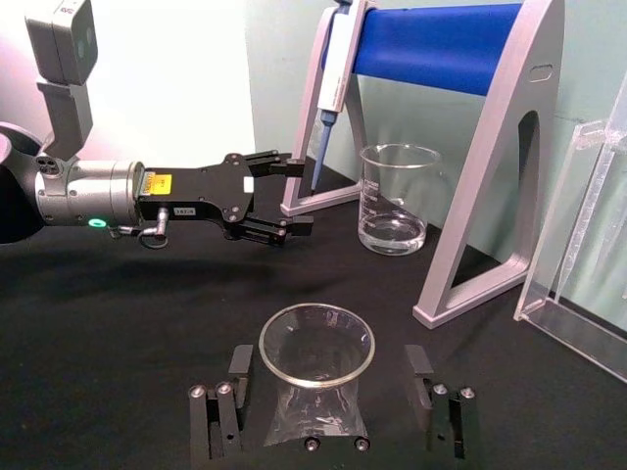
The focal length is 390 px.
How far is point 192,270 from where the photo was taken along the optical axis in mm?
453

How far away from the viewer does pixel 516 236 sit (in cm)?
41.4

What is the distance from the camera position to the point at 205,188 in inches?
13.30

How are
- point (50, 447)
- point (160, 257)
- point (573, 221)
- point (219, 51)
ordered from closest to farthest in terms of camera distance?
1. point (50, 447)
2. point (573, 221)
3. point (160, 257)
4. point (219, 51)

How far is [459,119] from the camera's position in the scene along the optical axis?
0.472m

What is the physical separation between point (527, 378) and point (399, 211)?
21.4cm

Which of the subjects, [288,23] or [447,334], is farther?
[288,23]

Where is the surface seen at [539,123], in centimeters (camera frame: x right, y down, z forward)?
(19.1, -9.3, 32.0)

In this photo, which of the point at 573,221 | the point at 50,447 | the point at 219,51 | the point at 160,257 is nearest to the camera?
the point at 50,447

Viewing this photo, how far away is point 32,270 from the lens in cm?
46.2

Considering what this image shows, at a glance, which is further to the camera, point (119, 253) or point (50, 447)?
point (119, 253)

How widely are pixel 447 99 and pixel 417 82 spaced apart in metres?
0.131

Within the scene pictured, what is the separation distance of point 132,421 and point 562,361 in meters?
0.350

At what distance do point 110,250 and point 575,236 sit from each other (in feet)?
1.689

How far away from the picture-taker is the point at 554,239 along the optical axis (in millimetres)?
336

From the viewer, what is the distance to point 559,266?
371mm

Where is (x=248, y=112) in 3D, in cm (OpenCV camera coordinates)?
(-17.4, -34.1, 106.6)

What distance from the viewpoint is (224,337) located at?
356mm

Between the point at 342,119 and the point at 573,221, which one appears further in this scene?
the point at 342,119

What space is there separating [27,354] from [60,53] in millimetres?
267

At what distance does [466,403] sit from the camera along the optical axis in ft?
0.431

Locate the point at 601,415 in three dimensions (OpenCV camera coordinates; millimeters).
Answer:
(213, 133, 282)

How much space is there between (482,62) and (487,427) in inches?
11.13
